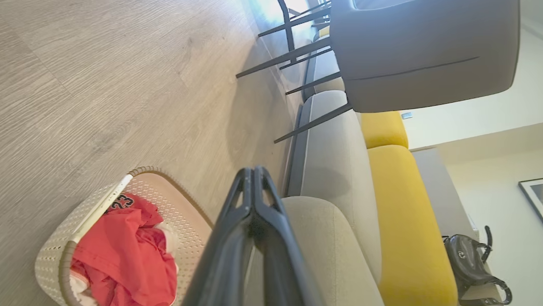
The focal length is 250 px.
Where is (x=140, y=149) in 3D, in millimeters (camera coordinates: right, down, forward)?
(-311, -9, 578)

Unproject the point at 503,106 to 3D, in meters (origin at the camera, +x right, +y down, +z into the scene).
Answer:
(2.286, -0.460, 2.481)

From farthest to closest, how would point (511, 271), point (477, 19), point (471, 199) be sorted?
point (471, 199)
point (511, 271)
point (477, 19)

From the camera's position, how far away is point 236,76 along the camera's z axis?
1.074m

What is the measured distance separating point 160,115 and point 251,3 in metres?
1.118

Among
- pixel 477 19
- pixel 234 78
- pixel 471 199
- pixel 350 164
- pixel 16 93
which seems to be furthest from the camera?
pixel 471 199

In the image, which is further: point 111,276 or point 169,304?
point 169,304

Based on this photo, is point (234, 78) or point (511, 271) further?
point (511, 271)

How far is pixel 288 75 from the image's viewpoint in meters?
1.767

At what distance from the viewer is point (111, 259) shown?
0.397 metres

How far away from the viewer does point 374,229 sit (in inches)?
45.35

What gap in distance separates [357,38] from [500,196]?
7.777 ft

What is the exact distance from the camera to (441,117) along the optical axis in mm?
2709

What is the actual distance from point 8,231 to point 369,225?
109.2cm

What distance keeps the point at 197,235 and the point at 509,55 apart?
1.024 metres

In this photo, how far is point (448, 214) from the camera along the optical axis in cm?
206.3

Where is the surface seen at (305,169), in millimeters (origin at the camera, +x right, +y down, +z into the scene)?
(169, 80, 1281)

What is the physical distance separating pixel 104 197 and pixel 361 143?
4.907ft

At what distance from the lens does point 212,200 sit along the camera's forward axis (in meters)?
0.769

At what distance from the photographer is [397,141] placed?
2.250 metres

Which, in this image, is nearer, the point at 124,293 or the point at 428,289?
the point at 124,293

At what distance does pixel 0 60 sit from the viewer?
361 mm

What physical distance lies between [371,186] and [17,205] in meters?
1.461
